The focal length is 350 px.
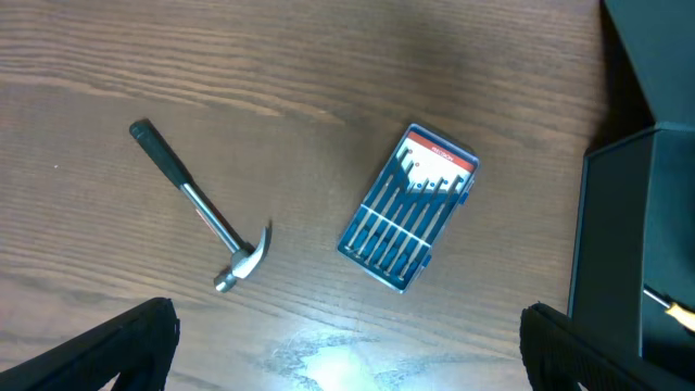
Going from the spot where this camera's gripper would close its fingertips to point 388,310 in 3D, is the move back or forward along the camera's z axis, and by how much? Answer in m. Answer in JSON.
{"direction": "forward", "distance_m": 0.208}

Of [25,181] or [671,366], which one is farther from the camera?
[25,181]

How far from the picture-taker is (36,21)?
36.9cm

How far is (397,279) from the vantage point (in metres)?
0.298

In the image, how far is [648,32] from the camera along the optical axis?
28.1 centimetres

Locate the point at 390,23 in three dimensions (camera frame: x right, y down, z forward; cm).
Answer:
(3.9, -16.6, 33.8)

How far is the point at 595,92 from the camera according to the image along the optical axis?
0.314 metres

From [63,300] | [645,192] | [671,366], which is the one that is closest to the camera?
[645,192]

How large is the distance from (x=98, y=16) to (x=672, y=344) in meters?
0.611

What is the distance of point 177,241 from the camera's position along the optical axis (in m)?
0.325

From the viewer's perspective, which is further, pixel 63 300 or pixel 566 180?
pixel 63 300

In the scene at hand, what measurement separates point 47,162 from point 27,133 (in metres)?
0.039

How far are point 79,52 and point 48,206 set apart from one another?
0.527 feet

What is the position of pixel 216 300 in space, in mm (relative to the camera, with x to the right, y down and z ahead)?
(-120, 94, 315)

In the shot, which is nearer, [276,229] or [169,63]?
[276,229]

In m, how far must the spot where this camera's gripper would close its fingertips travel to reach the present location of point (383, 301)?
0.219

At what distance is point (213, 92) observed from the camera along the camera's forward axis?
343 mm

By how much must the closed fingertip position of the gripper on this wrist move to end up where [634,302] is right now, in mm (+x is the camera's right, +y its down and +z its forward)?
(180, 33, 124)

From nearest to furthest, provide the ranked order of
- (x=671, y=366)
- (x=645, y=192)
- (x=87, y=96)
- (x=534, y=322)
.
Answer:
(x=534, y=322), (x=645, y=192), (x=671, y=366), (x=87, y=96)

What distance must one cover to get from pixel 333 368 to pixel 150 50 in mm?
355

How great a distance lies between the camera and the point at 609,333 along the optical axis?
238 mm

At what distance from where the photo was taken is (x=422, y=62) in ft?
1.084

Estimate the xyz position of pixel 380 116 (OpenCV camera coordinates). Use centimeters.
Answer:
(2.8, -7.3, 32.6)

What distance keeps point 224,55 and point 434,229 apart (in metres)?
0.262

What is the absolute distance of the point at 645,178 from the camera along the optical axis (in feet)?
0.749

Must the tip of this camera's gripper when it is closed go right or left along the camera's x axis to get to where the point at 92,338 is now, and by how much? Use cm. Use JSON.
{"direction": "left", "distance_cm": 5.0}

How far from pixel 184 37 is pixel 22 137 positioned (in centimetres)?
19.2
